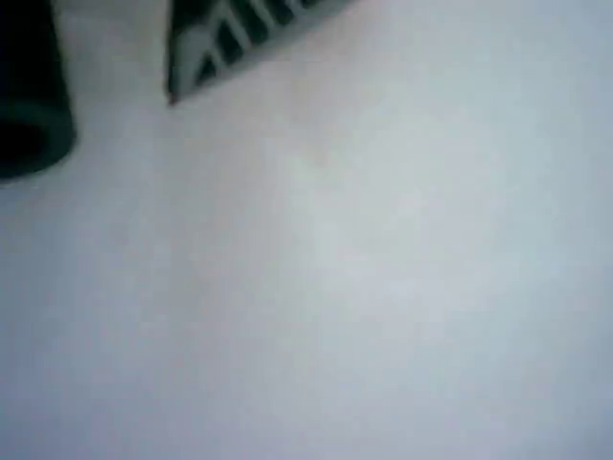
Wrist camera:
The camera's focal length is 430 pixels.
Q: Looking at this photo, what's the depth of the spot at 570,433 in centimetres?
A: About 18.4 cm.
Q: please estimate depth for the spot at 463,168
Use centimetres.
A: About 15.2 cm.
Q: What's the camera's distance to the spot at 289,61 in centimetres?
A: About 13.8 cm.
Q: Judge whether the spot at 400,288 lies more than 30 cm away from the camera.
A: No.
Q: Estimate the distance that separates the spot at 463,168 and the spot at 570,433. Use centimetres.
A: About 12.7 cm.
Q: distance from camera to the spot at 553,57 in centimetres?
A: About 14.5 cm.
Q: Estimate the camera's range to the spot at 482,152. Use centimetres.
A: About 15.1 cm.
